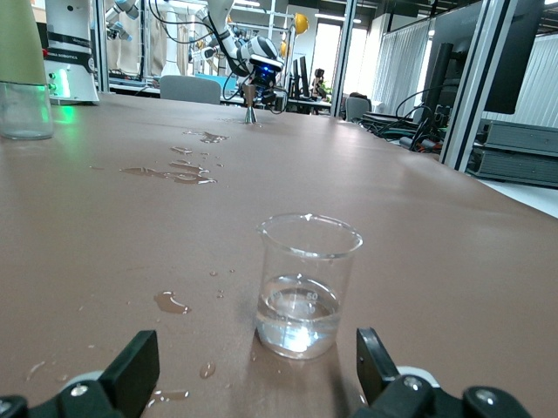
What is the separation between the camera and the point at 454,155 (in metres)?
0.651

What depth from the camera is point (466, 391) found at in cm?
9.8

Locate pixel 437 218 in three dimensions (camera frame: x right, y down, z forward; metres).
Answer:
(0.188, 0.009, 0.404)

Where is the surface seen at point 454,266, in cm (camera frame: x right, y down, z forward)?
(14.8, 4.8, 28.5)

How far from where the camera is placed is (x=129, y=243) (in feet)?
0.854

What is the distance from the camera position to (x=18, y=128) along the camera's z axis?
0.525 m

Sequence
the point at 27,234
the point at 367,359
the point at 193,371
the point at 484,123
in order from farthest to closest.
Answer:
the point at 484,123 > the point at 27,234 > the point at 193,371 > the point at 367,359

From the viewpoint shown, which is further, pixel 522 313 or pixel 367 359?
pixel 522 313

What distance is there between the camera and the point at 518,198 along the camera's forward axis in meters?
0.600

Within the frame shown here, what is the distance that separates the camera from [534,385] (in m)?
0.170

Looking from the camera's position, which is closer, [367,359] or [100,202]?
[367,359]

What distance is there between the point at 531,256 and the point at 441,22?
1.251 meters

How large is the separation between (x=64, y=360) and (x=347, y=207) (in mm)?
316

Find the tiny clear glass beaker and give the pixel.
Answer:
(305,286)

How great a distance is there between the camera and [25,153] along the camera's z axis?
461 millimetres

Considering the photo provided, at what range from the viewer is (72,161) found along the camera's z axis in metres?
0.453

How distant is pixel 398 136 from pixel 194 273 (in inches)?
47.72

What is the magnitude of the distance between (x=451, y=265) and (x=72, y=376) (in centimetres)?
27.8
